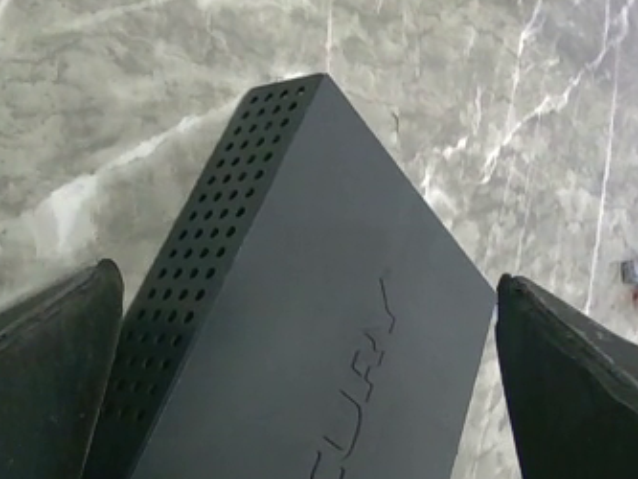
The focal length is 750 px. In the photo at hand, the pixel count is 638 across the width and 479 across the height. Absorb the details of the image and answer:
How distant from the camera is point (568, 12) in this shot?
0.360 meters

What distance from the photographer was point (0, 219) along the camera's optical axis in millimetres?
139

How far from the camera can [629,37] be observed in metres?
0.433

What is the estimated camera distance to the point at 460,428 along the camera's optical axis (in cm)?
20.0

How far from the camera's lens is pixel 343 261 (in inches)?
6.62

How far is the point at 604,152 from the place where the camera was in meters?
0.386

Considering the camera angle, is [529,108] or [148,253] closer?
[148,253]

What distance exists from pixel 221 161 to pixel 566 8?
0.253 meters

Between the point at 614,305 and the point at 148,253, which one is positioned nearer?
the point at 148,253

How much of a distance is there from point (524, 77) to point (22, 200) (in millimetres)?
234

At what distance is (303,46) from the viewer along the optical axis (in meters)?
0.206

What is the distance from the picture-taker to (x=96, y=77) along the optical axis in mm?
155

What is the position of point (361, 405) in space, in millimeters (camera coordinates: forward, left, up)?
(170, -10, -37)

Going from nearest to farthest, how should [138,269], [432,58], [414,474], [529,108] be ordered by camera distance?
1. [138,269]
2. [414,474]
3. [432,58]
4. [529,108]

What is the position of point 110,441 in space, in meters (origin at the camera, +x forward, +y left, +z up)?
(0.135, 0.037, -0.036)

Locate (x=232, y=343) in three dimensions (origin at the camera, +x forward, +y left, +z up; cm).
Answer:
(14.4, 1.6, -2.0)

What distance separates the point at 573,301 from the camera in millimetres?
342

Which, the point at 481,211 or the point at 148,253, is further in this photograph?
the point at 481,211

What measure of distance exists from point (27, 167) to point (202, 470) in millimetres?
65

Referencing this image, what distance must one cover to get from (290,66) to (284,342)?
3.27 inches

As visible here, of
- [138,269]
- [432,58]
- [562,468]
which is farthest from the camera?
[432,58]

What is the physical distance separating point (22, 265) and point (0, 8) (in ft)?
0.159
